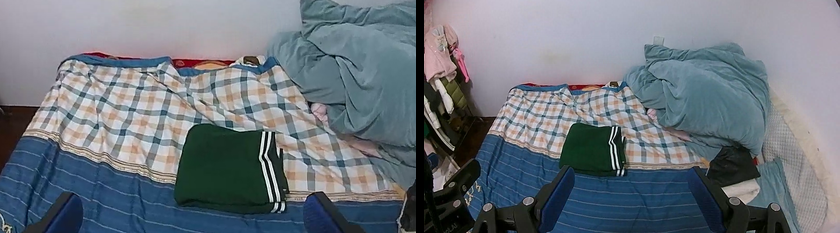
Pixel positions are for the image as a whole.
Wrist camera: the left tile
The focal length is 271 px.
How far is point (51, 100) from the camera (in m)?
1.00
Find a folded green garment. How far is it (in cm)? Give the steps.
Location: (228, 174)
Edge pixels: (178, 163), (285, 176)
Size in pixels = √((285 − 178)² + (176 − 163)²) = 108 px
Physical size ≈ 30.3 cm
Depth = focal length × physical size / size in pixels = 271 × 30.3 / 108 = 76.0 cm
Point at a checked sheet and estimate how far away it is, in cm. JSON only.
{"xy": [140, 115], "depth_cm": 97.8}
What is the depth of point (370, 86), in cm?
68.7
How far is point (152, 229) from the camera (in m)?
0.66
